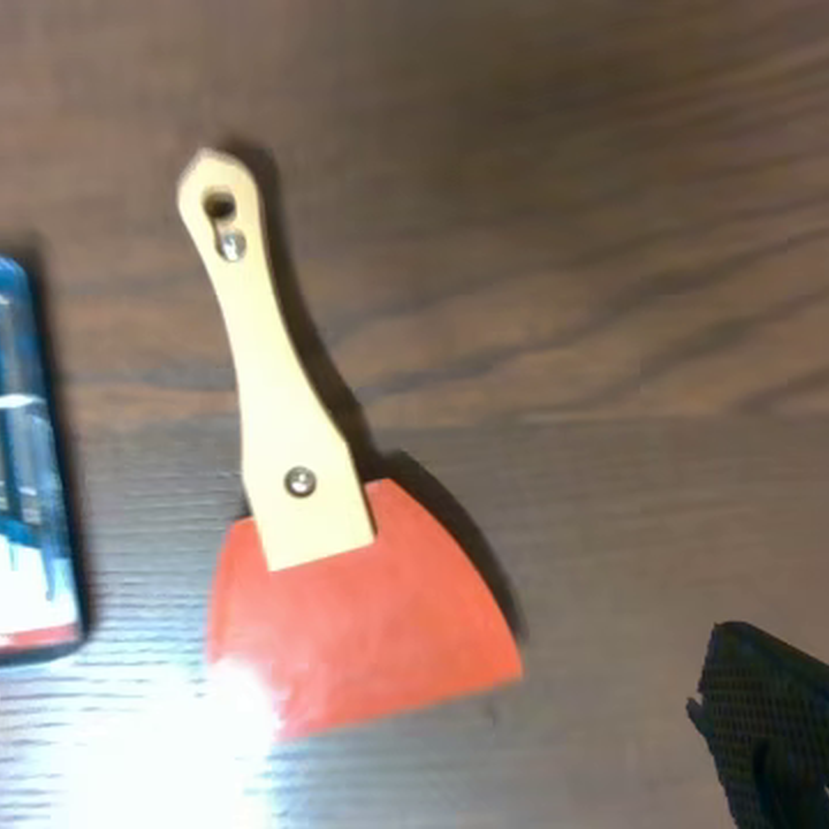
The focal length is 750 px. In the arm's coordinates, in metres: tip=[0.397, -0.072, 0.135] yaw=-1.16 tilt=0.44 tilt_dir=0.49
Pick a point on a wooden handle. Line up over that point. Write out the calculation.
Wooden handle: at (302, 484)
Going straight down, the gripper lands at: (356, 533)
Offset right in the image ≈ -0.016 m
Offset up in the image ≈ 0.014 m
Image right, in the arm's axes = (cos(yaw), sin(yaw)) = (cos(-1.16), sin(-1.16)) = (0.399, -0.917)
Image up, in the arm's axes = (-sin(yaw), cos(yaw)) = (0.917, 0.399)
Move = offset right · image right + offset up · image up = -0.016 · (0.399, -0.917) + 0.014 · (0.917, 0.399) = (0.006, 0.020) m
New position = tip + move = (0.397, -0.072) + (0.006, 0.020) = (0.403, -0.052) m
Distance to move = √(0.006² + 0.020²) = 0.021 m
Lined up before the move (within 0.02 m)? 0.021 ≥ 0.02, so no
